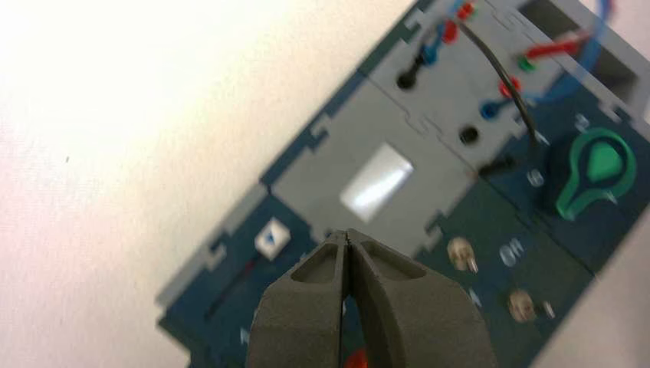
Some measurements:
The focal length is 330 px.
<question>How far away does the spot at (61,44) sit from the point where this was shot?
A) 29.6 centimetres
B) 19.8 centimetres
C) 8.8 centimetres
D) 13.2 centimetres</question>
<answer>A)</answer>
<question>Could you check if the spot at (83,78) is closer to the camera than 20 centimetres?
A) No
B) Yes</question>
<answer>A)</answer>
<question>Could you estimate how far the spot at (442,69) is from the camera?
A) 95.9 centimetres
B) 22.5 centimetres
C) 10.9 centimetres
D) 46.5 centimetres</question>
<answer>B)</answer>
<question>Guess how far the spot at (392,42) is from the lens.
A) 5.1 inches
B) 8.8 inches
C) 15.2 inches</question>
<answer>B)</answer>
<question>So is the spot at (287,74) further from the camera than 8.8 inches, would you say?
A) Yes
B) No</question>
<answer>A)</answer>
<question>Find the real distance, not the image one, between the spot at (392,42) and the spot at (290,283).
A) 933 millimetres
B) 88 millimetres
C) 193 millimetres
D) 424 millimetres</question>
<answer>C)</answer>
